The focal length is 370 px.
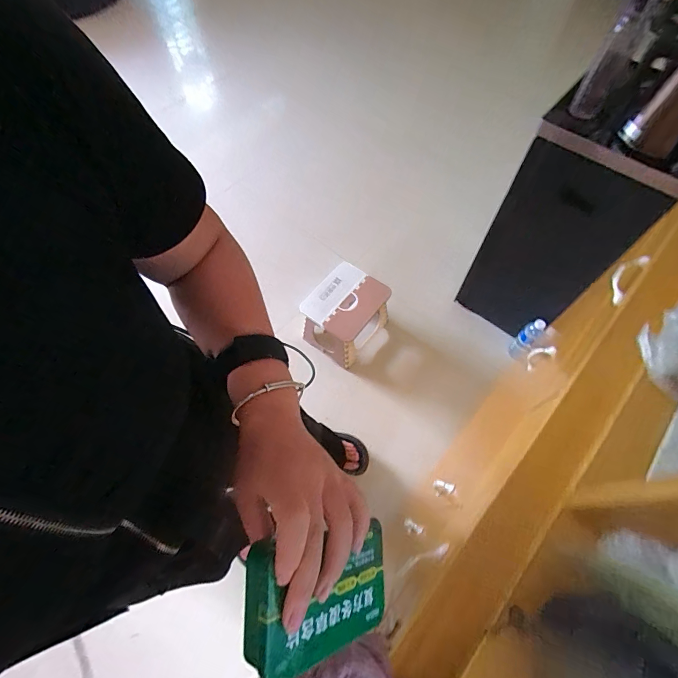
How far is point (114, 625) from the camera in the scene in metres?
1.089

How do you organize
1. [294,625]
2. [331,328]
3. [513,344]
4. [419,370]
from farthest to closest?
[419,370] > [513,344] > [331,328] > [294,625]

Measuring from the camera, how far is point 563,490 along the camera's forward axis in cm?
37.2

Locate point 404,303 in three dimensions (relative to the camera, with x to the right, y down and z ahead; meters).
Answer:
(0.313, -0.170, 1.753)

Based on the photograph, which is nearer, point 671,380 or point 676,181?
point 671,380

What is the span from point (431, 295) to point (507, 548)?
1412 mm

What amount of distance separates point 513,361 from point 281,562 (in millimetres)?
1460

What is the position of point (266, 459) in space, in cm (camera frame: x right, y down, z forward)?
(-5.0, 8.4, 25.6)

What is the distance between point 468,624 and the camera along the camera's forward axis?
33.7 cm

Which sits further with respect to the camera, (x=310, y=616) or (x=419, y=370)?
(x=419, y=370)

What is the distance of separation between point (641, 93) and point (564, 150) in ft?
0.659

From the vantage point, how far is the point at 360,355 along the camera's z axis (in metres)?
1.539

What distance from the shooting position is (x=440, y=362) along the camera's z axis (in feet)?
5.397

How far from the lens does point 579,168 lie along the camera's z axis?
0.904 metres

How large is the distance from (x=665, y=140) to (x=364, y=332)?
98.2 cm

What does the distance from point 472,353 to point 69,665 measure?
1.484 meters

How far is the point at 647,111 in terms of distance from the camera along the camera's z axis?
0.801 m

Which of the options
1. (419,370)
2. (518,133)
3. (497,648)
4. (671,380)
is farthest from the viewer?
(419,370)

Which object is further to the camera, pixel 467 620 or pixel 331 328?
pixel 331 328

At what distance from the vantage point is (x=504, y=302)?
1.459 meters

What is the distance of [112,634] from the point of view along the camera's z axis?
1076 mm

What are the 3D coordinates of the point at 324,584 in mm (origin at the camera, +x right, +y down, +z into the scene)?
(-9, 149, 224)

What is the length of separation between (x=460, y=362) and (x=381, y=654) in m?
1.372
